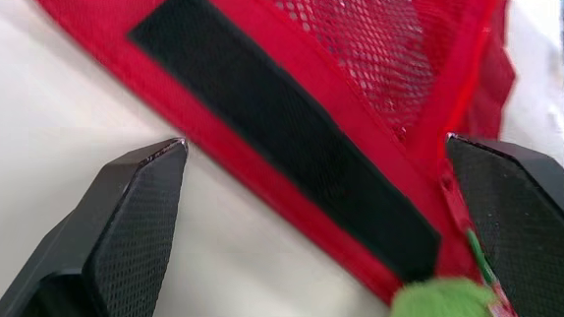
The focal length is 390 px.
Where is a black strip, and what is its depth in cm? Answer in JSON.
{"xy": [187, 34], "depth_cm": 10.4}
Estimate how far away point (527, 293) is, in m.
0.070
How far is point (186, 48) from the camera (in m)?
0.103
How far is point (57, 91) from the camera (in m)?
0.088
